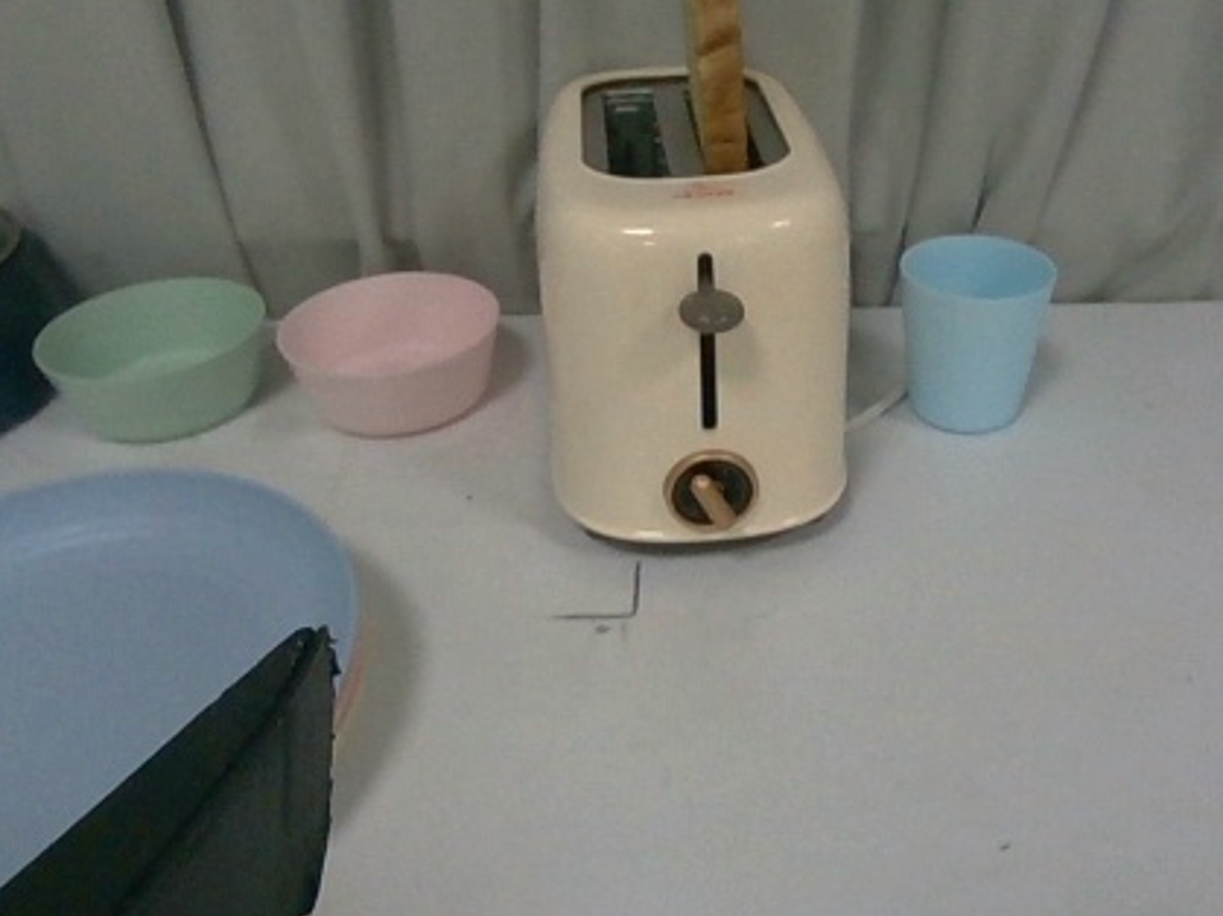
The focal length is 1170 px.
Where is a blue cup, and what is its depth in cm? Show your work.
Location: (958, 377)
Endpoints: (977, 234), (977, 430)
Size in pixels = 430 - 234 = 196 px
True size ~ 10.5 cm
Distance = focal length * true size / size in pixels = 1170 * 10.5 / 196 = 62.7 cm
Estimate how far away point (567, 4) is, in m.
0.60
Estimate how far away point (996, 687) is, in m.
0.45
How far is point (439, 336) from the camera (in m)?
0.68
